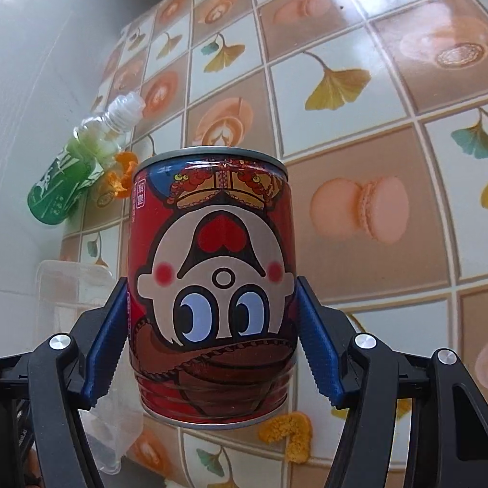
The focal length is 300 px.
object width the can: 0.056 m
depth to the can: 0.086 m
